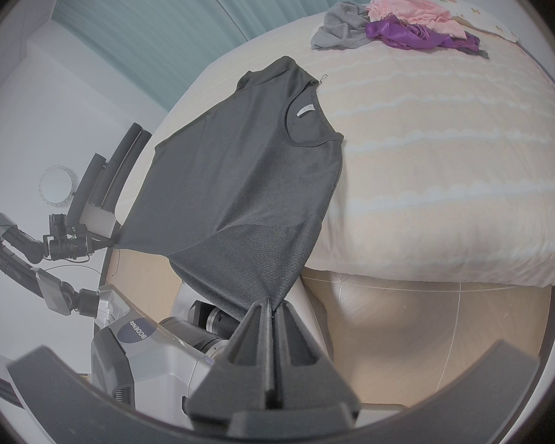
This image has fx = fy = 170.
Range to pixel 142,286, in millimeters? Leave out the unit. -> 1054
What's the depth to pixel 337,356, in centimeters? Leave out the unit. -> 45.0
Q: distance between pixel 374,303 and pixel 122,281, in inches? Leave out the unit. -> 84.0
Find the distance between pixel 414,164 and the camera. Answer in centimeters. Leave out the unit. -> 14.3
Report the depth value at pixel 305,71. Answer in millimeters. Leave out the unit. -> 276
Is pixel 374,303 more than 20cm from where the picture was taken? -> Yes.
